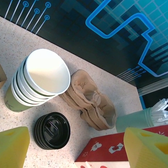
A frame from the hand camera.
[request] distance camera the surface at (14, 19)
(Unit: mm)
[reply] 436 millimeters
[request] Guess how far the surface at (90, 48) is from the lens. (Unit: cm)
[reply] 59.0 centimeters
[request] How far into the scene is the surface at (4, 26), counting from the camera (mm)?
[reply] 415 millimeters
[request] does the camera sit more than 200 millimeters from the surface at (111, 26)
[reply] Yep
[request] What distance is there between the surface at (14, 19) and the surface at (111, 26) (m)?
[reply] 0.341 meters
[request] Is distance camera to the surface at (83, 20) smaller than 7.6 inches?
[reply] Nope
